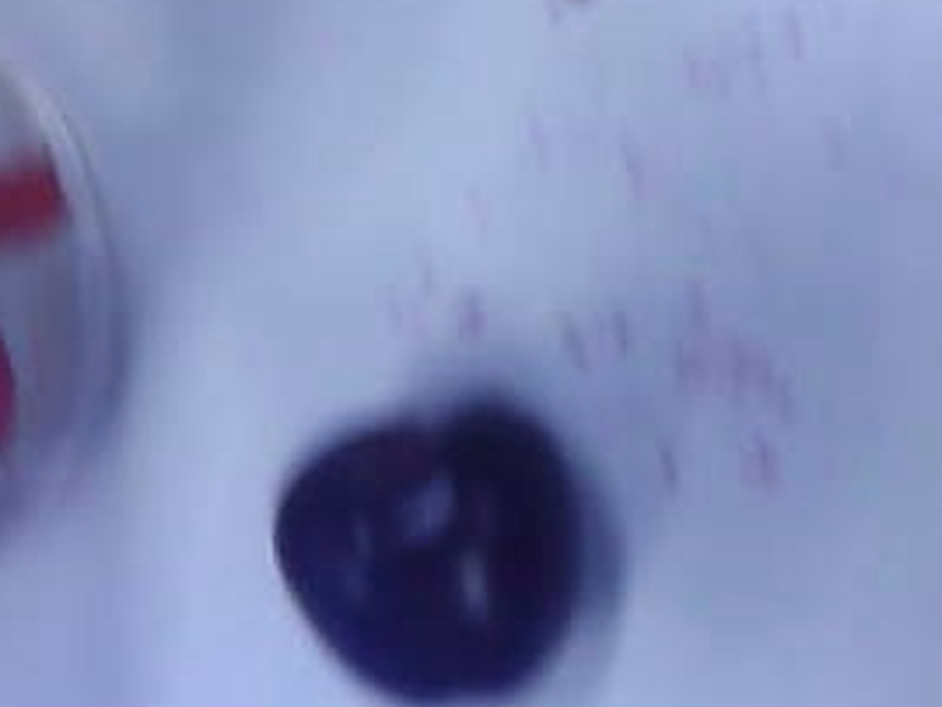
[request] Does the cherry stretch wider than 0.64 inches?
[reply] Yep
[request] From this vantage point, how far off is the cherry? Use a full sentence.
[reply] The camera sees the cherry at a depth of 5.7 inches.
